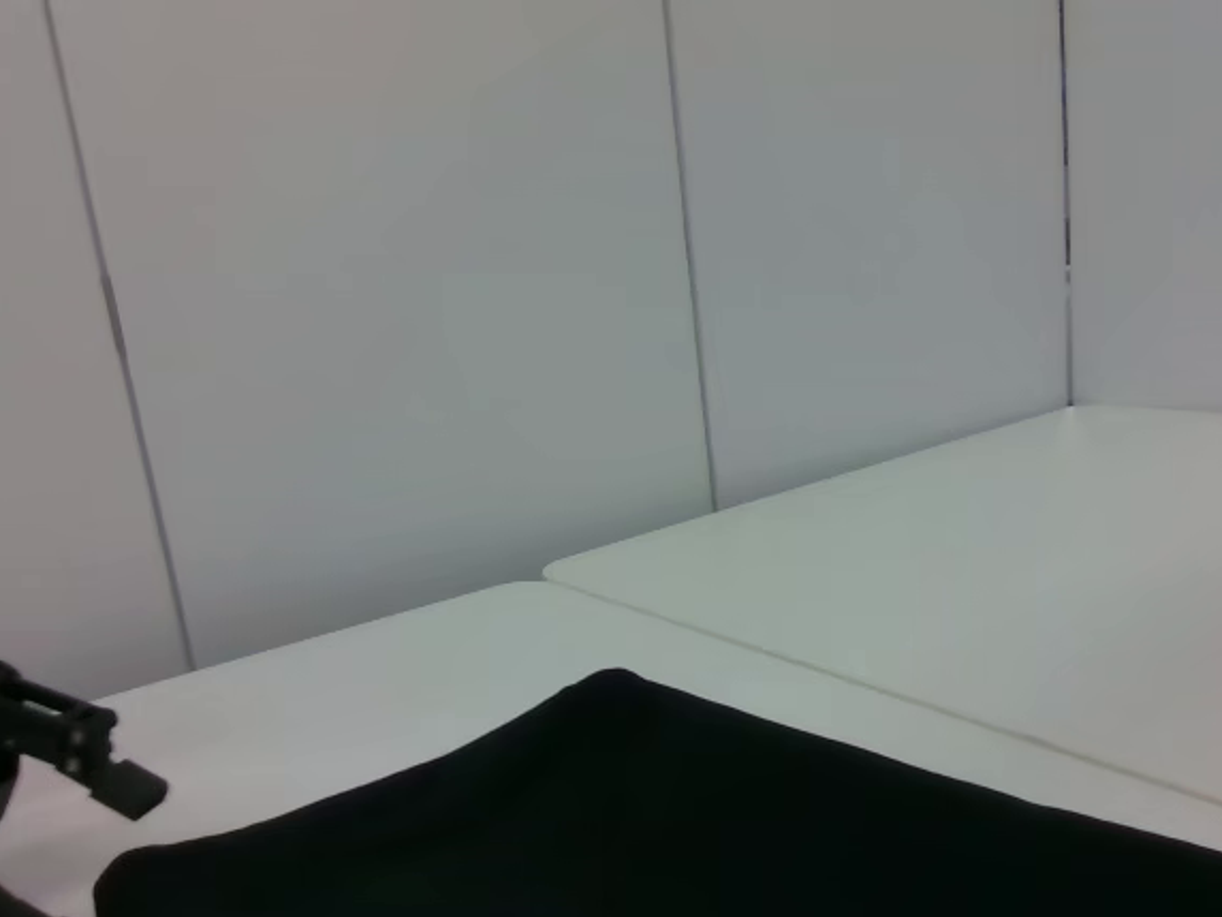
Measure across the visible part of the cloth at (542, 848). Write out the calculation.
Real size: about 37.0 cm
Edges: (163, 848), (1195, 848)
Size in pixels = 1195 - 163 = 1032 px
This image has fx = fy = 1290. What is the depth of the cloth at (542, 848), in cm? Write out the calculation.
Depth = focal length * real size / size in pixels = 1290 * 37.0 / 1032 = 46.2 cm
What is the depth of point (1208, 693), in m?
0.553
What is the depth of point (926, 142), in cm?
103.7
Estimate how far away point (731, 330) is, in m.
0.975
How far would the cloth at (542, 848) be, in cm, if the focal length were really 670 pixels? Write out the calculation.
Depth = focal length * real size / size in pixels = 670 * 37.0 / 1032 = 24.0 cm
